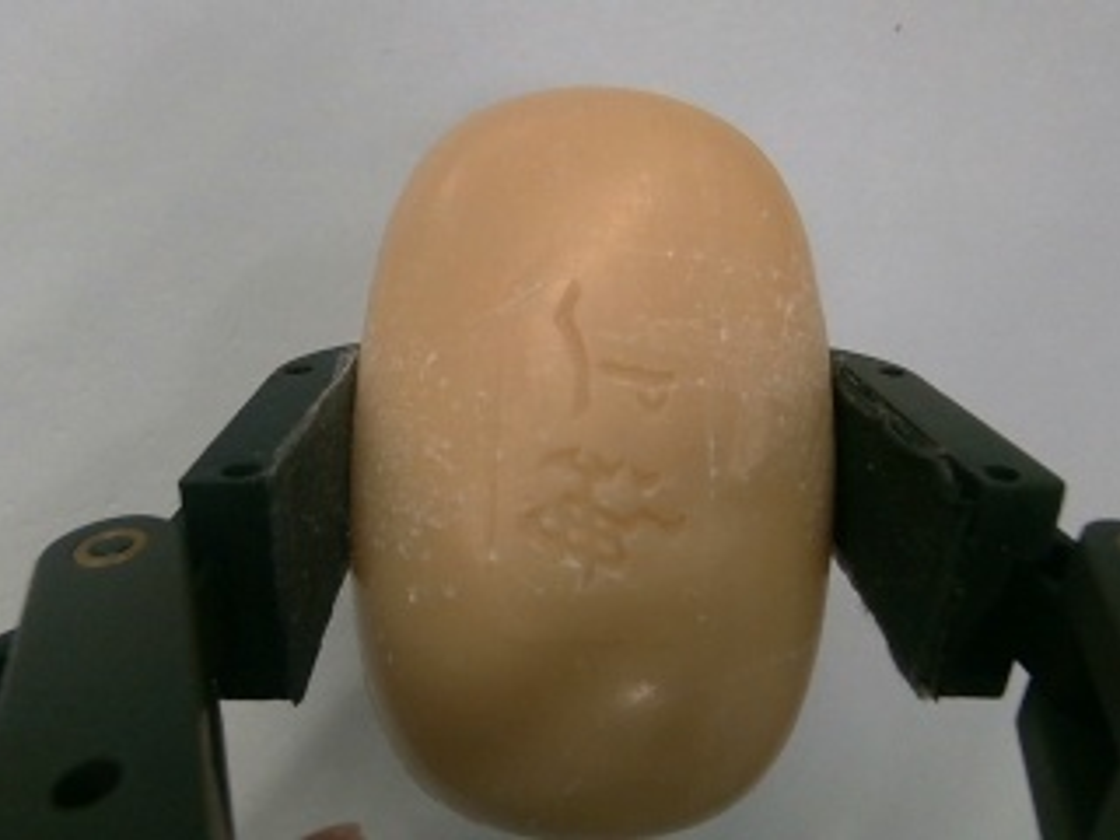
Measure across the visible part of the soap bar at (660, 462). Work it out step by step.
Actual span ~ 5.4 cm
Endpoints: (355, 462), (831, 462)
Apparent span = 831 - 355 = 476 px
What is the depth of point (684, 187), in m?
0.08
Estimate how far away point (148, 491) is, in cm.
13.6
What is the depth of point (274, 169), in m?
0.15
